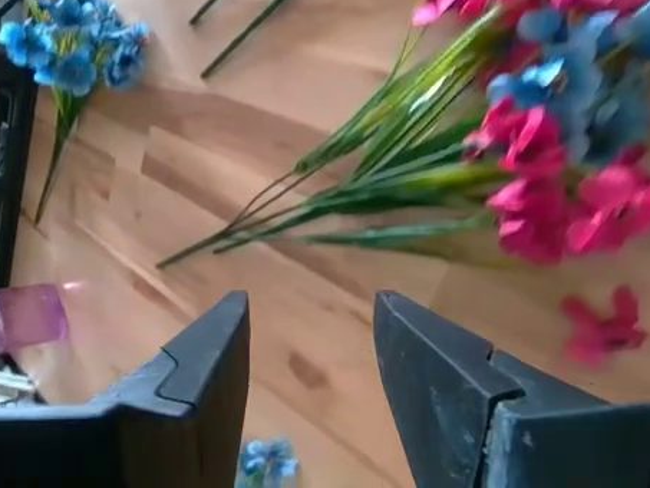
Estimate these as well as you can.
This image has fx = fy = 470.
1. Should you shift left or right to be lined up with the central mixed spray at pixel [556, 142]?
With the gripper as reference, the central mixed spray at pixel [556, 142] sits to the right.
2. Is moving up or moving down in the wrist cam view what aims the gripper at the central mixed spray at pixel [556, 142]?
Judging by the wrist camera, the tool tip reaches alignment with the central mixed spray at pixel [556, 142] by moving up.
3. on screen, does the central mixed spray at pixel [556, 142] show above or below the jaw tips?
The central mixed spray at pixel [556, 142] appears above the jaw tips in the image.
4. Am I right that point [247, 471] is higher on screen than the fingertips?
No.
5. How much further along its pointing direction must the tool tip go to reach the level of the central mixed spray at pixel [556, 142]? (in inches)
In the pointing direction, the distance still to close between the jaws and the central mixed spray at pixel [556, 142] is 3.3 in.
